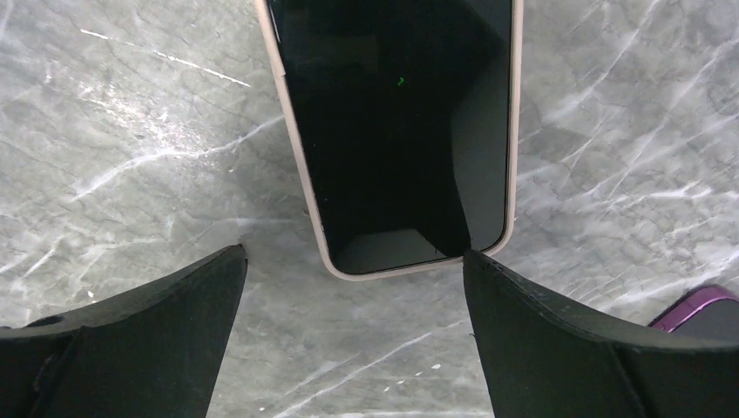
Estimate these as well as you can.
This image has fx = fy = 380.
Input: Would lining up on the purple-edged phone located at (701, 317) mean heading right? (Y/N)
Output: Y
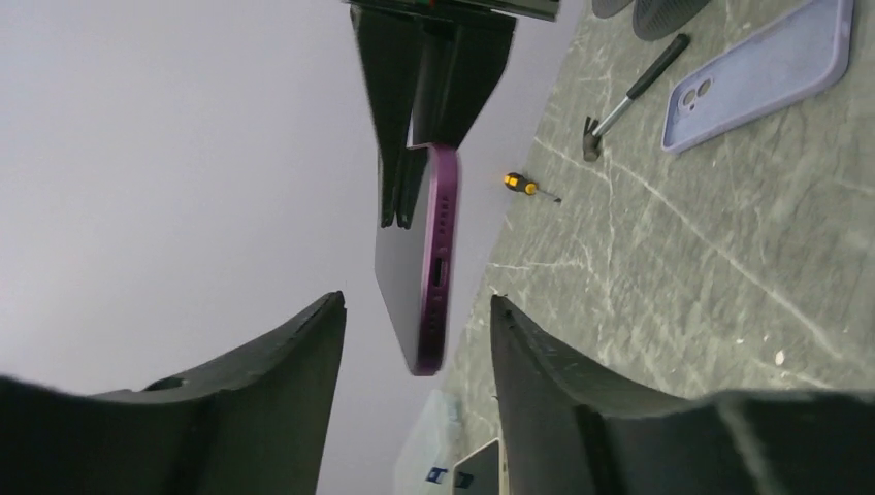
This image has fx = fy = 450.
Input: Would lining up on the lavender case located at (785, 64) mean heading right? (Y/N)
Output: Y
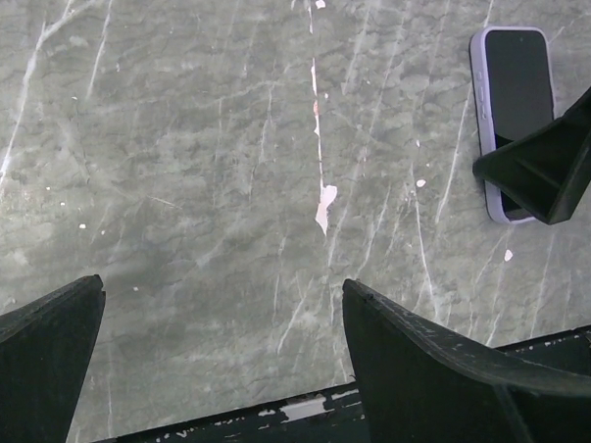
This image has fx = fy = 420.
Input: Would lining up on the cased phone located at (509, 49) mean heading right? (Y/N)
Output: Y
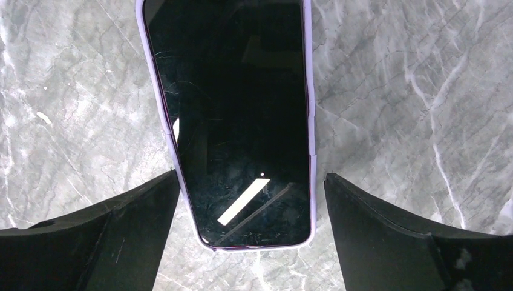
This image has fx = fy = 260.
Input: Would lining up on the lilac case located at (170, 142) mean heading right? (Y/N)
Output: N
